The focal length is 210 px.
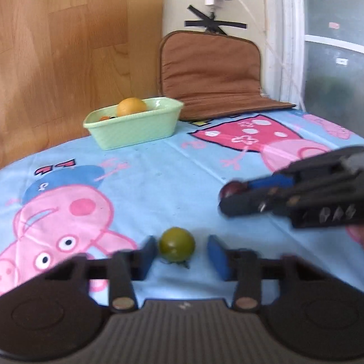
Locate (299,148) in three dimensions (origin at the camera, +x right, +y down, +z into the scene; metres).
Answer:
(0.183, -0.054, 0.289)

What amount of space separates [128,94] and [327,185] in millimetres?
484

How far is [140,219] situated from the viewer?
7.36 inches

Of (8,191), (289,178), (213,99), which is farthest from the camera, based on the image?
(213,99)

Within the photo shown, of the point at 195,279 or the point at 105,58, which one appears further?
the point at 105,58

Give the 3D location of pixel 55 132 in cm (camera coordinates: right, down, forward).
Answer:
(-29.5, -11.9, 41.3)

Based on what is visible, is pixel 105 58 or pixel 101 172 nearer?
pixel 101 172

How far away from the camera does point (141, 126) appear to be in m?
0.31

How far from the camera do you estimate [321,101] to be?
523mm

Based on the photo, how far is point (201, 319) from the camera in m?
0.05

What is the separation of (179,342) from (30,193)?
289 mm

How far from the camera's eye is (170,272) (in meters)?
0.14

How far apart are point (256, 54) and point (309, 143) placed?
44.6 cm

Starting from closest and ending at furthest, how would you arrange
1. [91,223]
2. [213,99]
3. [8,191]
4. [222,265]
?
[222,265] < [91,223] < [8,191] < [213,99]

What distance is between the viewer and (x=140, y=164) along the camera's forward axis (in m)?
0.27

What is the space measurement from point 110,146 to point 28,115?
255mm

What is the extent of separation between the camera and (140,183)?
0.767 ft

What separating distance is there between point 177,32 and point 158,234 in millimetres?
498

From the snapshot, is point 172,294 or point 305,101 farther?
point 305,101

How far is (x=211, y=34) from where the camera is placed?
1.525 ft

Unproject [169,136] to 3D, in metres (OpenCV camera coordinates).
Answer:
(-0.021, -0.078, 0.352)

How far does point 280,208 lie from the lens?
12.1 cm

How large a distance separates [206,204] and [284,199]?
9.0 centimetres
